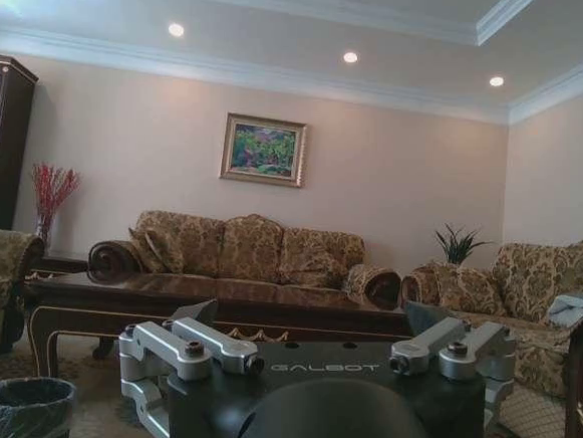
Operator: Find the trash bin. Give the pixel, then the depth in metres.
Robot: [21, 412], 1.0 meters
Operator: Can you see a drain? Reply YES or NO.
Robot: NO.
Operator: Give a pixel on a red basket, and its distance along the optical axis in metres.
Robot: Red basket not visible.
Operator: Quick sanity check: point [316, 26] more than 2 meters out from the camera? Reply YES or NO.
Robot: YES.
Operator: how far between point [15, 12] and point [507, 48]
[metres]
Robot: 4.2 meters.
